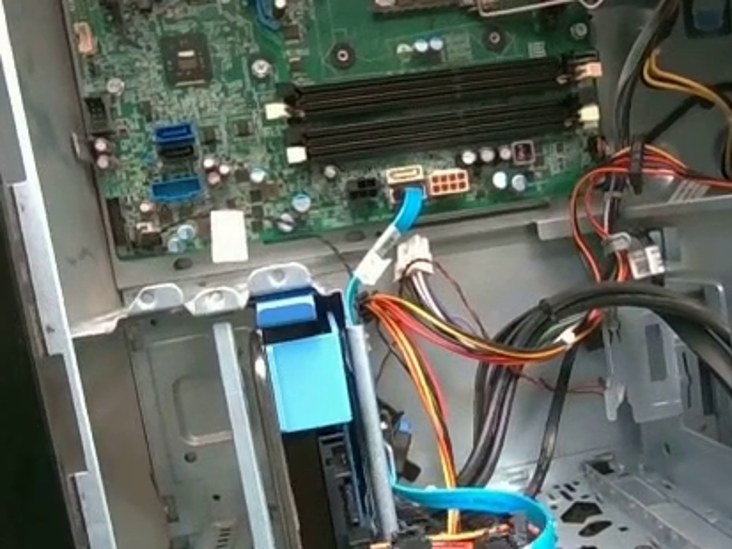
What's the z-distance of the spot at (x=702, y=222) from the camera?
Approximately 28.2 cm.

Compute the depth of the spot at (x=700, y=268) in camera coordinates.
Looks like 28.8 cm.

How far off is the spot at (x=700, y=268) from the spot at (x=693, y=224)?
Around 1.9 cm.

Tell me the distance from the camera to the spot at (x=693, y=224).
The depth is 28.7 cm.

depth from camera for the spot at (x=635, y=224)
It's about 33.2 cm away.

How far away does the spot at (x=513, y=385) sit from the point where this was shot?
Its depth is about 31.5 cm.

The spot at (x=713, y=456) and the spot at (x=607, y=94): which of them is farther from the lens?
The spot at (x=607, y=94) is farther.

